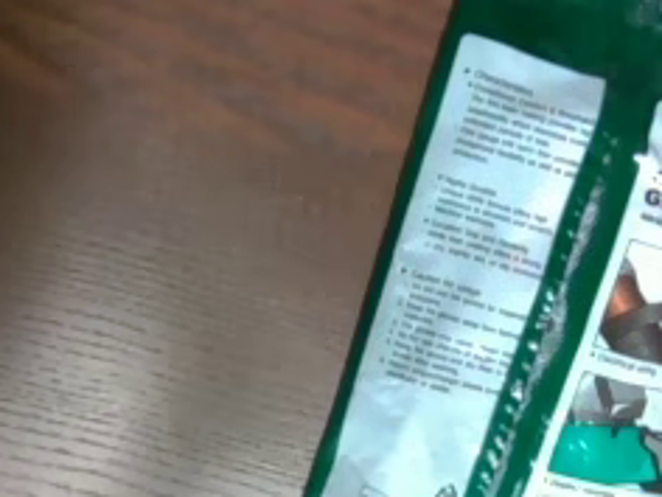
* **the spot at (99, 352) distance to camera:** 32.5 cm
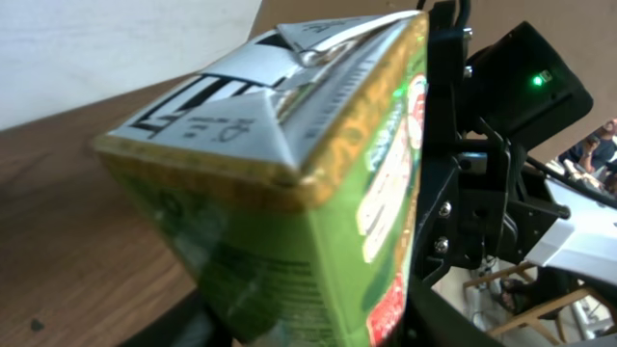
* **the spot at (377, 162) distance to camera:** 5.0 cm
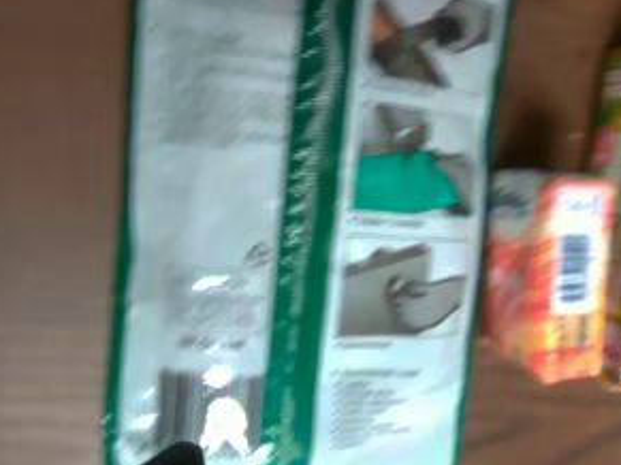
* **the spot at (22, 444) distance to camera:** 26.1 cm
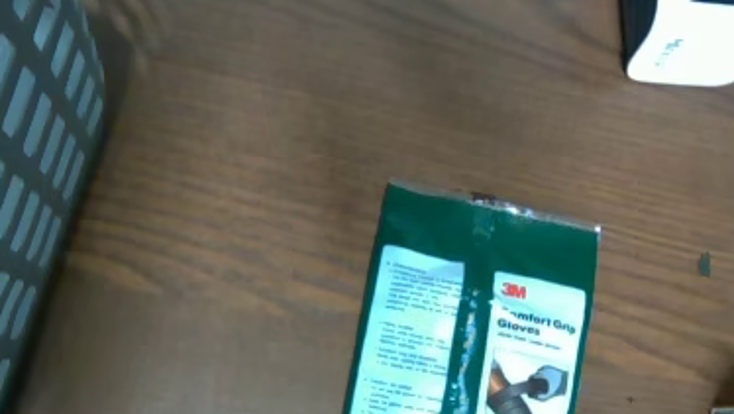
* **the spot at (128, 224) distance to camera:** 37.8 cm
